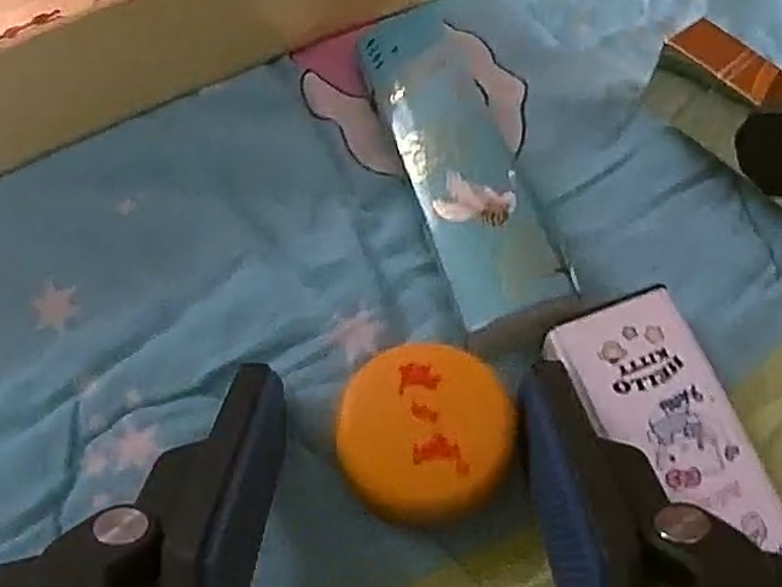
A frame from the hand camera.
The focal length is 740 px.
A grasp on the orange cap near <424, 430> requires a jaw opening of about 2.8cm.
